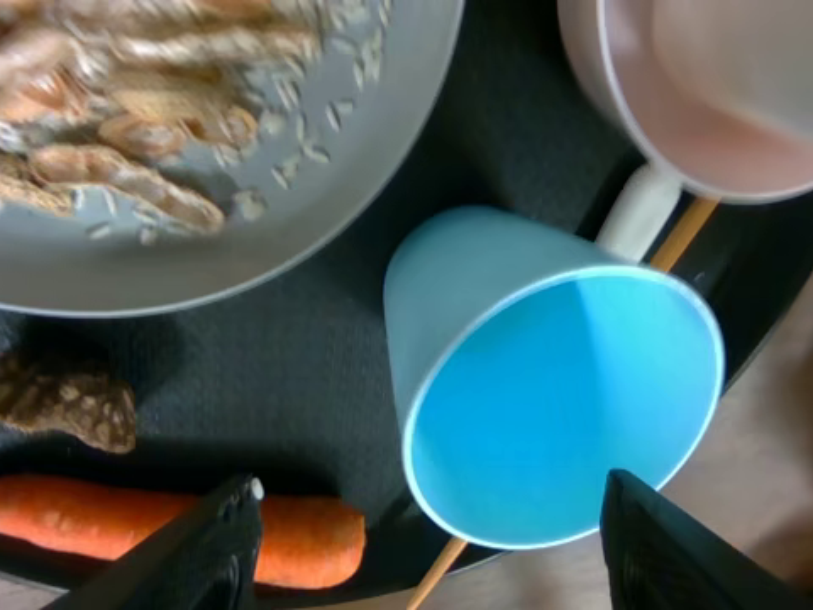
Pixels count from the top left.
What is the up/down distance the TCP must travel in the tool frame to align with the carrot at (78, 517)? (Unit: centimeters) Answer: Looks like 6.9 cm down.
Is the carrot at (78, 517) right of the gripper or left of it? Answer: It's left for the carrot at (78, 517).
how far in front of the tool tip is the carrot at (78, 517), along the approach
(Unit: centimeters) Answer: It's 5.9 cm.
